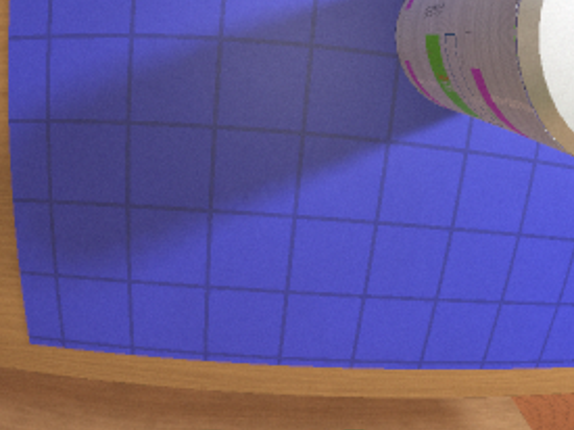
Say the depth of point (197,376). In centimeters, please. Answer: 27 centimeters
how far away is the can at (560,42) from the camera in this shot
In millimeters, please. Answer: 108 millimeters
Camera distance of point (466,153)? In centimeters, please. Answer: 24 centimeters
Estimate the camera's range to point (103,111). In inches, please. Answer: 9 inches
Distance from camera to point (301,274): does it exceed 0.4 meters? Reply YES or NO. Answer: NO
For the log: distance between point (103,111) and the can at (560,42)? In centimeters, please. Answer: 19 centimeters
